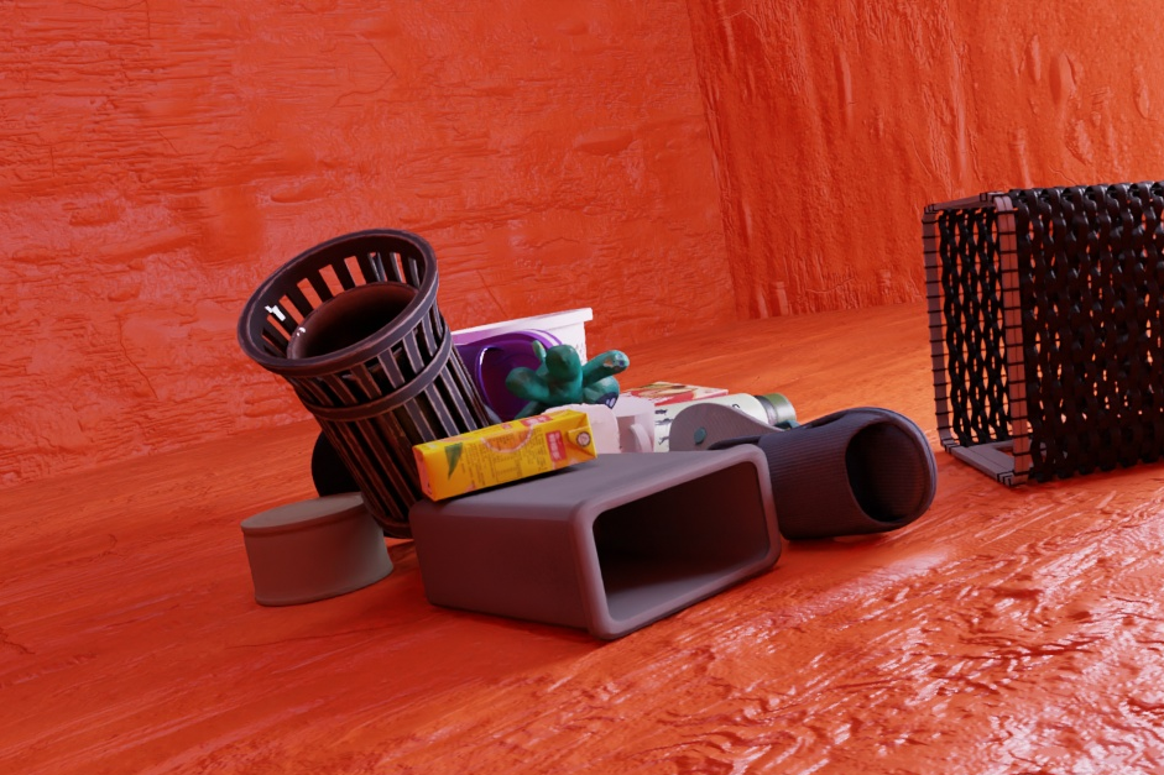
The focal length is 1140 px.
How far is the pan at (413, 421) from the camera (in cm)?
107.4
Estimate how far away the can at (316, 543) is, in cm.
106.1
